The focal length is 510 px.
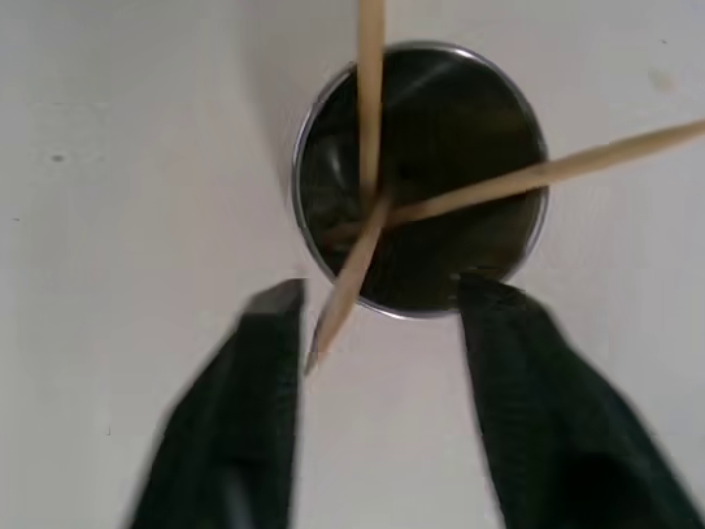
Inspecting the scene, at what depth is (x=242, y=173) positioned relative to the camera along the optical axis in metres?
0.198

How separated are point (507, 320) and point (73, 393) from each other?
0.175m

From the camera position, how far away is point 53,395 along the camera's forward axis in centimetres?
19.0

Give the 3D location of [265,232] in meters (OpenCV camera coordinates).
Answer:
(-0.034, -0.013, 0.201)

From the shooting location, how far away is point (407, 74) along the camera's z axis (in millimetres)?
135

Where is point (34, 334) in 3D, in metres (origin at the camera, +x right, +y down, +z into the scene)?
(-0.116, 0.026, 0.187)

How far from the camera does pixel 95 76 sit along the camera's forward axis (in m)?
0.183

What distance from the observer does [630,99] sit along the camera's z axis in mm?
224

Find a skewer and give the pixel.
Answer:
(348, 277)

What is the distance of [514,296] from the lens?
0.276ft

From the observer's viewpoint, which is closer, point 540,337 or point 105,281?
point 540,337

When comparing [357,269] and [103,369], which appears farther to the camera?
[103,369]

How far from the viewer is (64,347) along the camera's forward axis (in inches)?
7.45

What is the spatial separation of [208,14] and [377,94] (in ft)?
0.335

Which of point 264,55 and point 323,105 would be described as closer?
point 323,105

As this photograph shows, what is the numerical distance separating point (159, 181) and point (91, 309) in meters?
0.054

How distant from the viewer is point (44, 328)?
0.187 m

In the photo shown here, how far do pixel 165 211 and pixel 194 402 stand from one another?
13.9cm
